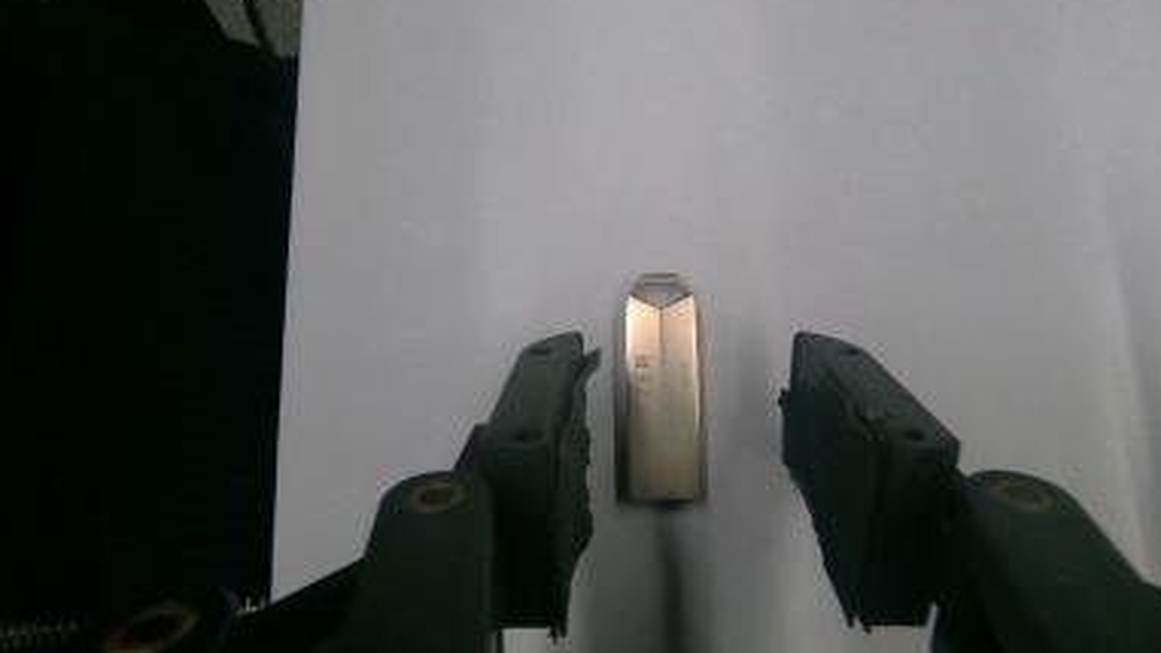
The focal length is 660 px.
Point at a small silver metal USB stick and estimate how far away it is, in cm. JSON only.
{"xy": [664, 396], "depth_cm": 11.1}
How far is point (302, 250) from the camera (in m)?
0.119
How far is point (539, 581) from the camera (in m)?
0.067
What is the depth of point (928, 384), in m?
0.113
